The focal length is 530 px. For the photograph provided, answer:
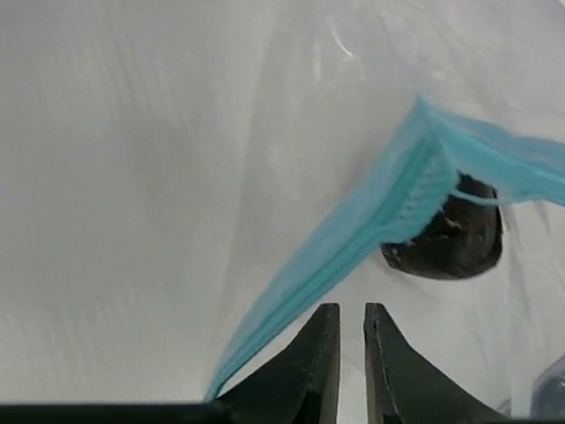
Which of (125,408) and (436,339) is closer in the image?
(125,408)

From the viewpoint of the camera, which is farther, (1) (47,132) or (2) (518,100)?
(2) (518,100)

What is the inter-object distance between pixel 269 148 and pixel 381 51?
0.244 ft

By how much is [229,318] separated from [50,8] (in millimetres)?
125

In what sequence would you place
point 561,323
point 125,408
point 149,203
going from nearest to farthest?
point 125,408, point 149,203, point 561,323

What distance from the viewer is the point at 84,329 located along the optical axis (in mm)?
188

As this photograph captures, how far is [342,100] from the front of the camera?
233 mm

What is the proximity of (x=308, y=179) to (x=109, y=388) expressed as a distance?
11.4cm

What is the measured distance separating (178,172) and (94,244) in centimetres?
3.8

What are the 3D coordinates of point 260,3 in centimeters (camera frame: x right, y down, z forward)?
(-0.8, -7.7, 20.3)

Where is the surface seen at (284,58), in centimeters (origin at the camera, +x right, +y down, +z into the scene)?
(0.1, -6.0, 21.4)

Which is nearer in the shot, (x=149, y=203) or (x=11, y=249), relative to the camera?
(x=11, y=249)

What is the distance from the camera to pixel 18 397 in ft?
0.588

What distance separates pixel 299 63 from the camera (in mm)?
218

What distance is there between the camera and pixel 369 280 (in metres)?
0.263

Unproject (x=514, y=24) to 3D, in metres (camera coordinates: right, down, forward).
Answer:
(0.136, -0.110, 0.300)

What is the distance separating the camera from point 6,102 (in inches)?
6.45

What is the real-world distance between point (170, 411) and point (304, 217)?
19.9 cm

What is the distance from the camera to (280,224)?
0.226 m

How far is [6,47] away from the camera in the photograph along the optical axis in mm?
162

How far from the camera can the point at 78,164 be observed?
17.8 cm

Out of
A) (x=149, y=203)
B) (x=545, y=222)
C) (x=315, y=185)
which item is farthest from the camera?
(x=545, y=222)

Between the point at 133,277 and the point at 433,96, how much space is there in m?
0.172
